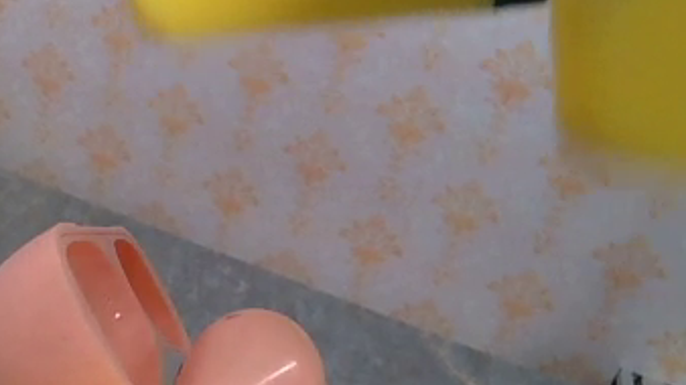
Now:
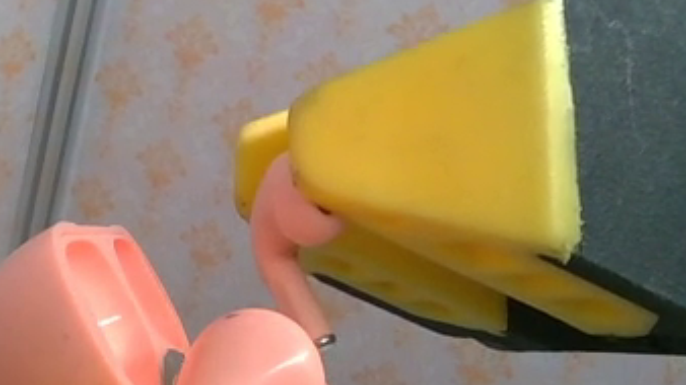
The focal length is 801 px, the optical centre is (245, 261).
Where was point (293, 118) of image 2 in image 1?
moved
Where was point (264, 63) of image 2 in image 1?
out of view
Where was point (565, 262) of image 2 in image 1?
moved
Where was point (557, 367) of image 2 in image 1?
[487, 116]
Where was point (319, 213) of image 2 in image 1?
moved
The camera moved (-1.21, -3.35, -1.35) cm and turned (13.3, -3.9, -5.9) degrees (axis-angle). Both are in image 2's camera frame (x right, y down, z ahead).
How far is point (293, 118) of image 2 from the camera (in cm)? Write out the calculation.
Match in image 1: it moved, so can't triangulate
Depth ≈ 11.4 cm
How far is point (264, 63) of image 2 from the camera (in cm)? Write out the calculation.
Match in image 1: out of view, so can't triangulate
Depth ≈ 73.8 cm
